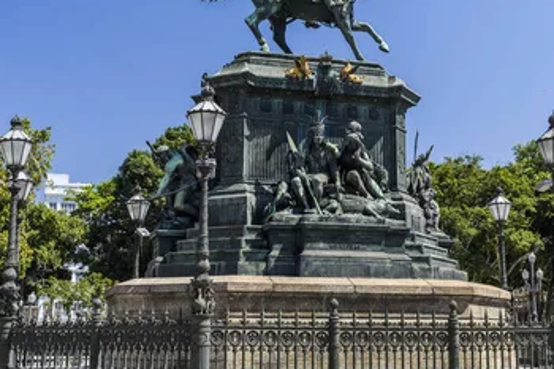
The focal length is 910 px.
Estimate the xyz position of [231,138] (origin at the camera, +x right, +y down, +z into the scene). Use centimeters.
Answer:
(-96, -99, 1966)

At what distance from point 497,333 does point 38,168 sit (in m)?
37.3

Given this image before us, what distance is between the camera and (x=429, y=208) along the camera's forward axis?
21607 millimetres

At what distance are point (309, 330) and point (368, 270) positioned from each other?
190 inches

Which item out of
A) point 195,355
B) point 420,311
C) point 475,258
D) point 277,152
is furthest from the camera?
point 475,258

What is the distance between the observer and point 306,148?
63.1 ft

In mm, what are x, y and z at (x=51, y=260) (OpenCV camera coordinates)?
(-12409, 4167, 51287)

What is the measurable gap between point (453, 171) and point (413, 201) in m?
26.7

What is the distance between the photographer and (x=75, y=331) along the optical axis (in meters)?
14.1

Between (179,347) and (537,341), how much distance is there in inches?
219

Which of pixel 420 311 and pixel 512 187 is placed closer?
pixel 420 311

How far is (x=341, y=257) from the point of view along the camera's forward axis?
17692 millimetres

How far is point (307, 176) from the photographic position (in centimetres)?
1853

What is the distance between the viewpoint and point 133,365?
13.4m

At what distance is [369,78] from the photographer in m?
20.7

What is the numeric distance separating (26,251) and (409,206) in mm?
32337

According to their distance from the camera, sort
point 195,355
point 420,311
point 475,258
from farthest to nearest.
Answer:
point 475,258, point 420,311, point 195,355

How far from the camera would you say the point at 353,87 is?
20.3 metres

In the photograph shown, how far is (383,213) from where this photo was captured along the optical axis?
19.0 meters

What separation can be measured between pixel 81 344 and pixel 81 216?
40231mm

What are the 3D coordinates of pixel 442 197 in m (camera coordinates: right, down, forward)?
(8.33, 0.64, 45.74)

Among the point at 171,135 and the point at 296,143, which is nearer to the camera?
the point at 296,143

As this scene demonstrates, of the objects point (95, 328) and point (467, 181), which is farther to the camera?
point (467, 181)
